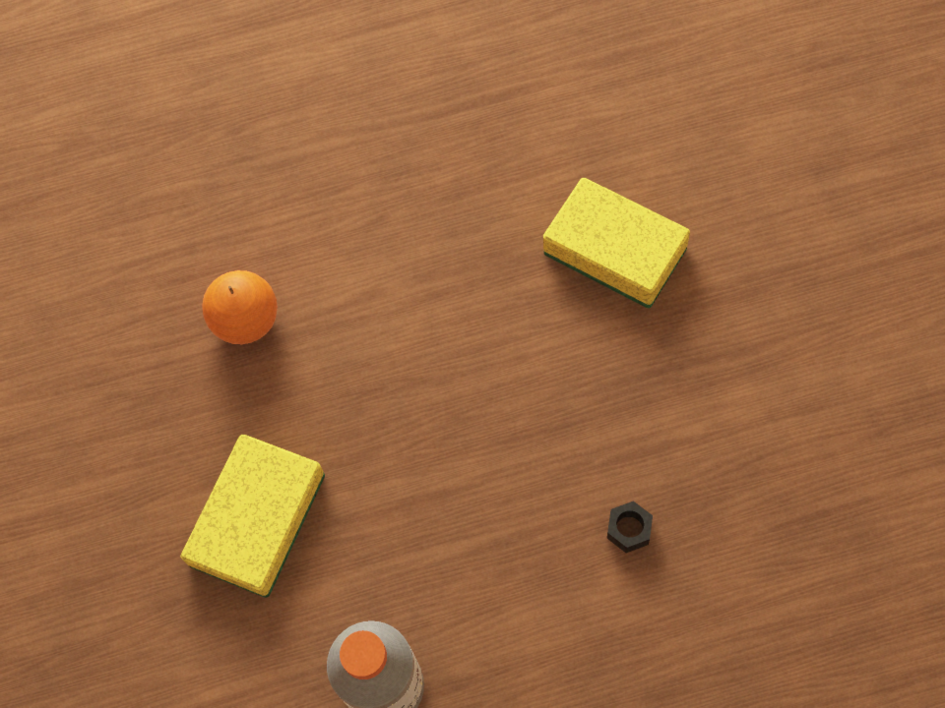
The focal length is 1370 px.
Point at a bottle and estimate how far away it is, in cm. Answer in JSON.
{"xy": [374, 668], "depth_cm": 89.8}
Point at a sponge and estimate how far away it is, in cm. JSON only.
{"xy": [253, 515], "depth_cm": 104.7}
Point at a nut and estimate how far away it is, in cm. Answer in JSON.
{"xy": [629, 512], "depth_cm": 104.8}
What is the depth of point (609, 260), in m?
1.110
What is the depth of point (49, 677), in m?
1.035
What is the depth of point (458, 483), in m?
1.077
